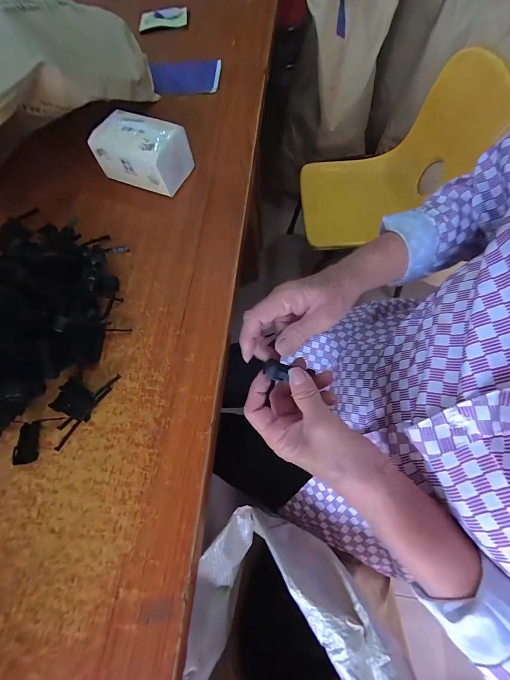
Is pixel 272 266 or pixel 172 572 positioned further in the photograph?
pixel 272 266

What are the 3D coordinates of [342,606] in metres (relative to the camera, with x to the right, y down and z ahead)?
(0.095, 0.289, 0.313)

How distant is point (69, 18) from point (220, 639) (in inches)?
37.63

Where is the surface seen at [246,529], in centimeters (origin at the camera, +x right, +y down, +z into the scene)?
(-1.1, 25.7, 39.2)

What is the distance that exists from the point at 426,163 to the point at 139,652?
1044 mm

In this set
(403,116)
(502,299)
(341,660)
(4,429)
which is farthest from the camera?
(403,116)

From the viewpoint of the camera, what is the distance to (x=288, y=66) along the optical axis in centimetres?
111.0

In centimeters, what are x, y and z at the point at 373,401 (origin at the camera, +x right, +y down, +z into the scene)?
(13.1, 6.9, 32.0)

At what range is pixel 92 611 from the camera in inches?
10.91

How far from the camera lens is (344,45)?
0.80m

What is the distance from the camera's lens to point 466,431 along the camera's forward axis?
21.4cm

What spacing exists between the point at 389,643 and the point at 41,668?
32.8 cm

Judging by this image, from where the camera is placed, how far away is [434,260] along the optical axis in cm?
32.9

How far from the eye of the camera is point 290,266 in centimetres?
115.1

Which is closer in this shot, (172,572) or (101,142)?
(172,572)

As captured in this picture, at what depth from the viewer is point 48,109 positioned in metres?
0.46

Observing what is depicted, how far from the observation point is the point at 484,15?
663mm

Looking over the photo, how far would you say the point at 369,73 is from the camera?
85.2 cm

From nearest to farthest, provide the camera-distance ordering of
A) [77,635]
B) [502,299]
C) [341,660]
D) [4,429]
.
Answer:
[502,299] < [77,635] < [341,660] < [4,429]

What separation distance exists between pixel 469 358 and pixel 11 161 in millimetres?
705

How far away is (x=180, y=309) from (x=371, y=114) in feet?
3.66

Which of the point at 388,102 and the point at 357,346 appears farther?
the point at 388,102

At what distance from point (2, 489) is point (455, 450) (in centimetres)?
45.7
